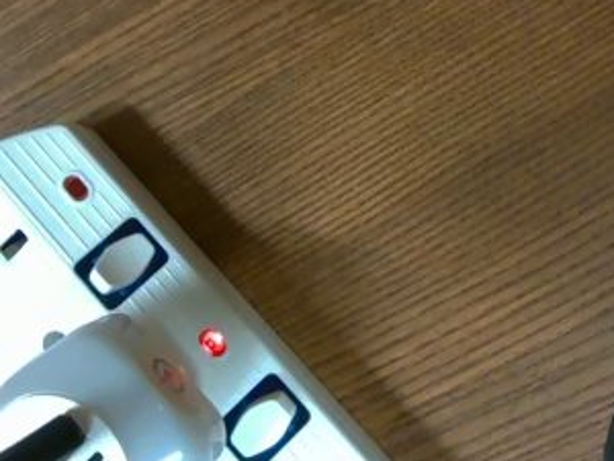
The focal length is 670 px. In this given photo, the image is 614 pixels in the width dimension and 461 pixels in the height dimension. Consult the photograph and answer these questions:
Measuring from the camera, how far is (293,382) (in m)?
0.174

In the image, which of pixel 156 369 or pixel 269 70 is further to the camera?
pixel 269 70

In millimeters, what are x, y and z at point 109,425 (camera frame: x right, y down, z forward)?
(-40, 39, 135)

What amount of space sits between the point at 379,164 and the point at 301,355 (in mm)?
57

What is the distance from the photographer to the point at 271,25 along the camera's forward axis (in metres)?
0.182

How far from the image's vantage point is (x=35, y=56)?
0.192 meters

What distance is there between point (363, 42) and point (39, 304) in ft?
0.361

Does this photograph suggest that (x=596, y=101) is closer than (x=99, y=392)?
No

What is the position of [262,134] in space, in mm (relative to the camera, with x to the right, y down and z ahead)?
(-12, -27, 185)

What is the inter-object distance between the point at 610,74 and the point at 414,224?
0.064m

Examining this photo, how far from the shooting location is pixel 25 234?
16.9 centimetres

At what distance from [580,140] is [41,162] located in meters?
0.141

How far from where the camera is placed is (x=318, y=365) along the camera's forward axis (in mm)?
189

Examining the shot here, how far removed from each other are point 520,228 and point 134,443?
11.0 cm

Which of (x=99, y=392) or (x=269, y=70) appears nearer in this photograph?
(x=99, y=392)

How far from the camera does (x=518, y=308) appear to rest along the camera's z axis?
0.180 meters

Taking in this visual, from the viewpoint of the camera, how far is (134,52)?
18.8 cm

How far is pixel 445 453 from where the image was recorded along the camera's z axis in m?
0.187

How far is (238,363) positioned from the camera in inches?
6.78

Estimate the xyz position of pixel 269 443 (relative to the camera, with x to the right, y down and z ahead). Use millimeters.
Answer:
(-10, 53, 169)

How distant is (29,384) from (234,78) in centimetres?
9.5
